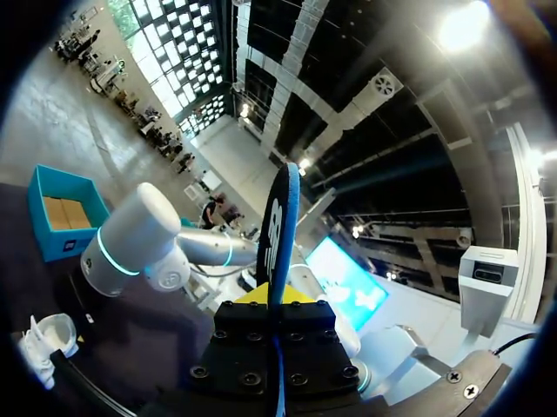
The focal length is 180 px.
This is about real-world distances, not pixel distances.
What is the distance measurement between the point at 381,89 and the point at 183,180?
777.9 centimetres

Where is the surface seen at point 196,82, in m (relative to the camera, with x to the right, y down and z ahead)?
(-3.589, -5.829, 6.073)

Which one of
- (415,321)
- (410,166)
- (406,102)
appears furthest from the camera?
(410,166)

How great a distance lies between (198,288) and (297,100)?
618.9 centimetres

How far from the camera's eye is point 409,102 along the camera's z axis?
9.360ft

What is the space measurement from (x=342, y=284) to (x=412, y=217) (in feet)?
16.227

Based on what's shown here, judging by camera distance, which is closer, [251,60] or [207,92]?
[251,60]

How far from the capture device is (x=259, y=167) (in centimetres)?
832.5

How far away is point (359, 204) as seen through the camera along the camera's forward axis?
22.132 ft

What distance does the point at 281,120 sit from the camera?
6835 mm

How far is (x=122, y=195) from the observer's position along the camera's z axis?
2394 mm

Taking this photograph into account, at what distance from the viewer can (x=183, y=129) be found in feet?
24.586

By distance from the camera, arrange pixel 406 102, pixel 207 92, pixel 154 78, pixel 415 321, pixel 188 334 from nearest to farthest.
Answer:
pixel 188 334 < pixel 415 321 < pixel 406 102 < pixel 154 78 < pixel 207 92

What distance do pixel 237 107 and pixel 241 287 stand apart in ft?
27.904

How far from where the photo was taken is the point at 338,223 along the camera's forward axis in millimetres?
8580

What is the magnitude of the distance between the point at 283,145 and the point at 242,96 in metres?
3.137

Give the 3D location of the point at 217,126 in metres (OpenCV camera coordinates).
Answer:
(-3.080, -4.462, 8.389)

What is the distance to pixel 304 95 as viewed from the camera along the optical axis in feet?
16.241

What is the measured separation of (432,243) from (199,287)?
6895 millimetres

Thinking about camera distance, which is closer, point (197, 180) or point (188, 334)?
point (188, 334)

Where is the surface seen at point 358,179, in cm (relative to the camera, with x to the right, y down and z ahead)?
(291.2, -120.7, 609.6)

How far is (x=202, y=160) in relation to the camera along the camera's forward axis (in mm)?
7810
